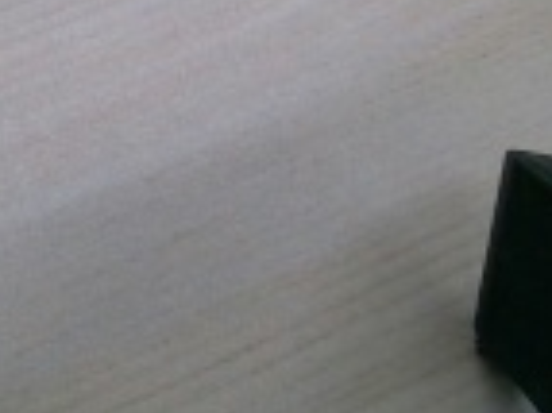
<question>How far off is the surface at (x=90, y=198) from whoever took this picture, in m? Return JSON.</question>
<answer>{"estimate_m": 0.107}</answer>
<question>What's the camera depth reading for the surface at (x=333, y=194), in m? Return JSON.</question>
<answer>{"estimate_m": 0.115}</answer>
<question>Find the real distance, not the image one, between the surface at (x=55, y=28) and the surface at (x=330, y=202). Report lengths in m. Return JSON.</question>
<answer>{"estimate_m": 0.045}</answer>
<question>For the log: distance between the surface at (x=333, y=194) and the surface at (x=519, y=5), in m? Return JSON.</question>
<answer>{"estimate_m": 0.044}</answer>
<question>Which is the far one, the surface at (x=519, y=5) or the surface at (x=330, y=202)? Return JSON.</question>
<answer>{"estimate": "surface at (x=519, y=5)"}</answer>
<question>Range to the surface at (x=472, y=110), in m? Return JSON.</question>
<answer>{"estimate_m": 0.125}</answer>
